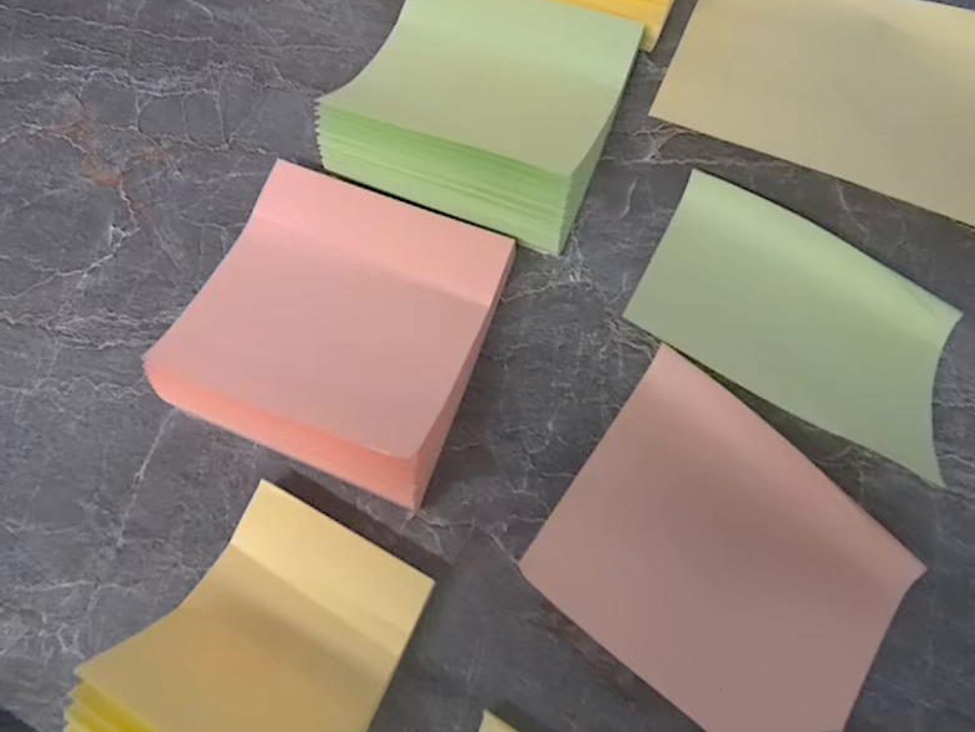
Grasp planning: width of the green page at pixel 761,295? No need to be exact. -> 47 mm
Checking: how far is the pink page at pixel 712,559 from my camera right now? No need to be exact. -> 207 mm
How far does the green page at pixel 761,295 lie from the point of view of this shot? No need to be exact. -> 230 mm
